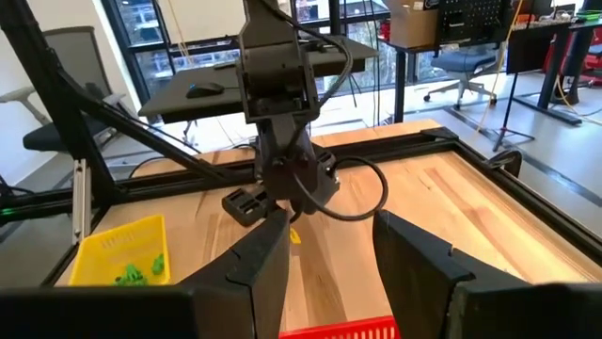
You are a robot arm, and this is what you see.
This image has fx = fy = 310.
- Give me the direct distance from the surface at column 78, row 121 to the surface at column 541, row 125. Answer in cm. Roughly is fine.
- Just about 321 cm.
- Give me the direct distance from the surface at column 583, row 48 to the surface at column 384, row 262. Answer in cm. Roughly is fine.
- Just about 376 cm.
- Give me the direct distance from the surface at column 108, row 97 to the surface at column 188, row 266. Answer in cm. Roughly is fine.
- Just about 205 cm.
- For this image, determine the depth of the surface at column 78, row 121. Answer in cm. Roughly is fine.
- 52 cm from the camera.
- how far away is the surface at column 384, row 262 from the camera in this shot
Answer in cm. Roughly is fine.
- The camera is 9 cm from the surface at column 384, row 262.
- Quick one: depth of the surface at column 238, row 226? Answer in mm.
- I'd estimate 511 mm.
